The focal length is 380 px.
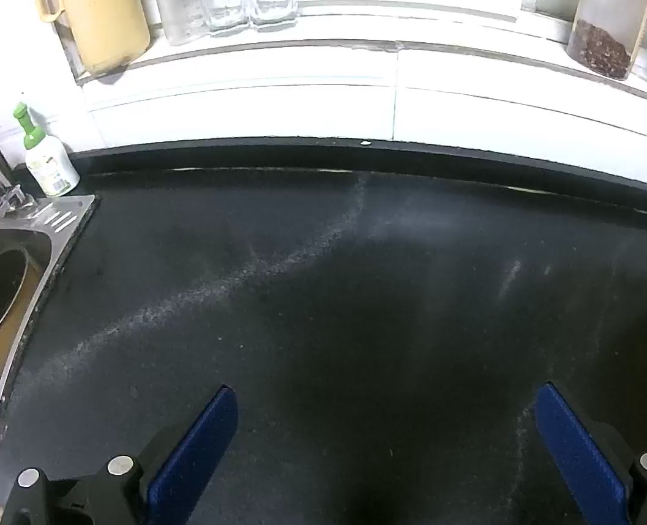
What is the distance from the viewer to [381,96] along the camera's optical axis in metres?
0.389

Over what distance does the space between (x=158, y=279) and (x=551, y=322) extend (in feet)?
1.369

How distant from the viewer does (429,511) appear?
0.762ft

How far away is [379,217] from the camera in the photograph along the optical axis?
0.413 metres

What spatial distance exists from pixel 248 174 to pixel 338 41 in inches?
8.28

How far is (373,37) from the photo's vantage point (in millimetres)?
338

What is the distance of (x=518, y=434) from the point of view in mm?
257

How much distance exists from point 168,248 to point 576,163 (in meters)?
0.513

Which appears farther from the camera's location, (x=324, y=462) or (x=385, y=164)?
(x=385, y=164)

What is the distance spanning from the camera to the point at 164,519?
64 mm

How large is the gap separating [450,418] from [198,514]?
0.227 metres

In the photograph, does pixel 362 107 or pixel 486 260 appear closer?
pixel 486 260

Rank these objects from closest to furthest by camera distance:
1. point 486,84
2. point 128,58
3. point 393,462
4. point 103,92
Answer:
point 393,462 → point 486,84 → point 128,58 → point 103,92

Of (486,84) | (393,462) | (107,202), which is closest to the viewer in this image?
(393,462)

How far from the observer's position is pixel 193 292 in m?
0.378

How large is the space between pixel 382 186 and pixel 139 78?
13.84 inches

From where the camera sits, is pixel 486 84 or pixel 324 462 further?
pixel 486 84

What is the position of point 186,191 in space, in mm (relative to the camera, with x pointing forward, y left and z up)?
(478, 186, 95)

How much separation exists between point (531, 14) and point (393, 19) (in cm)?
17.1

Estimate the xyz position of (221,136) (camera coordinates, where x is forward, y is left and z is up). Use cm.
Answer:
(47.3, 14.0, 16.8)

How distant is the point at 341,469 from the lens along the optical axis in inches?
10.30

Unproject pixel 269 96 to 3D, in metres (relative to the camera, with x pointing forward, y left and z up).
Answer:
(0.414, 0.070, 0.196)

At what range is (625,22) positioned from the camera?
0.237m
